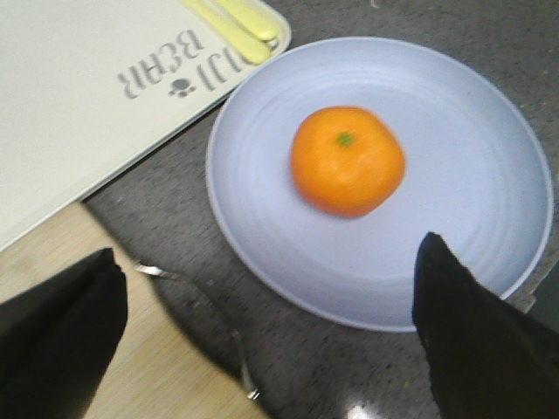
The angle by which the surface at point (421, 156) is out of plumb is 90 deg.
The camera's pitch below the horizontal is 66 deg.
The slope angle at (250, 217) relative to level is 44 deg.
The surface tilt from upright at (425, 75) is 39 deg.
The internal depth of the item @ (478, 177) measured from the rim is 2.9 cm.
